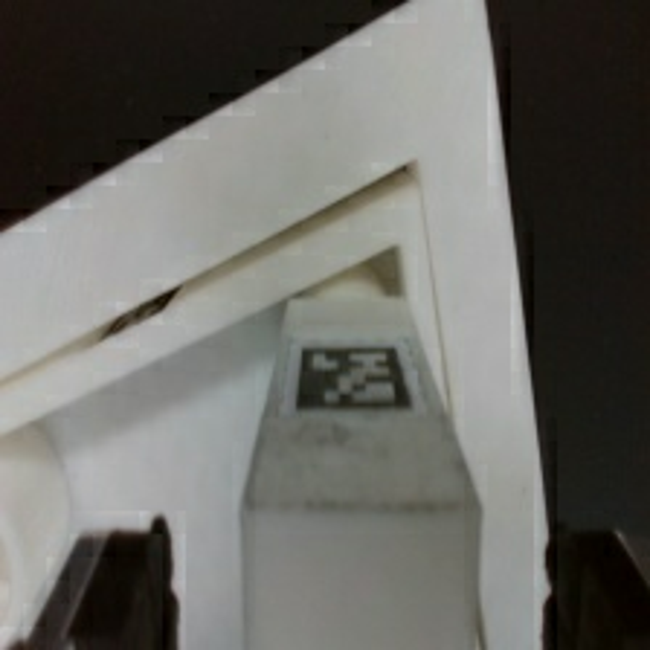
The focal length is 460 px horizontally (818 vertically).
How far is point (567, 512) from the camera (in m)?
0.155
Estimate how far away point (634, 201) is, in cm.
13.9
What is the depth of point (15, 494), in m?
0.136
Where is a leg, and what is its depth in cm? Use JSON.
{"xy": [358, 465], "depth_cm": 6.6}
